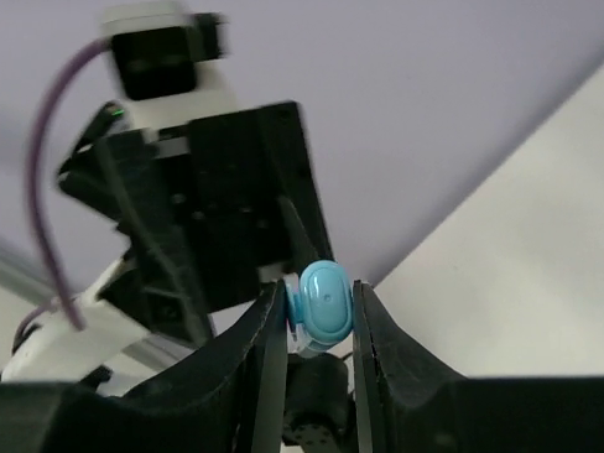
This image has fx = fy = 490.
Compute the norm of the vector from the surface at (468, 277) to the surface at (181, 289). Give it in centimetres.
41.8 cm.
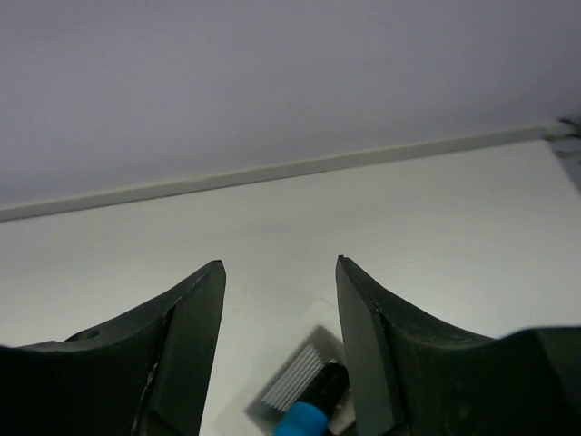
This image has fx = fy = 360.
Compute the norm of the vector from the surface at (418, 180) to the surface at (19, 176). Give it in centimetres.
57.3 cm.
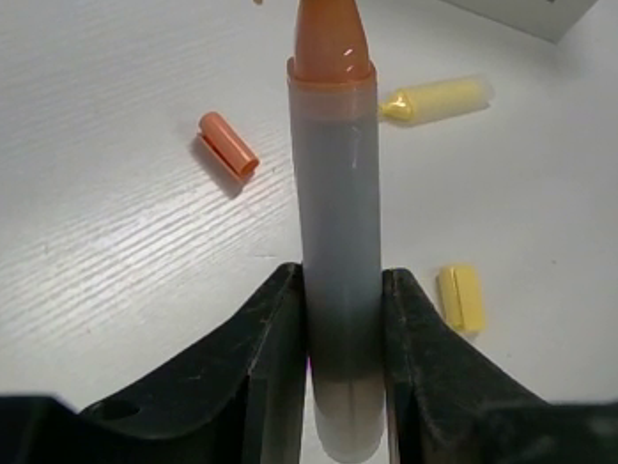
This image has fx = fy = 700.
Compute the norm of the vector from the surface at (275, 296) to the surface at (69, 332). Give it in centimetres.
26.2 cm.
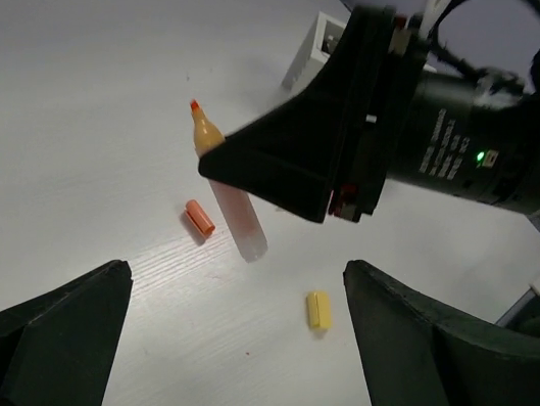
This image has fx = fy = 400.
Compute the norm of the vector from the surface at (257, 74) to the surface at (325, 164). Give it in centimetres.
47.3 cm.
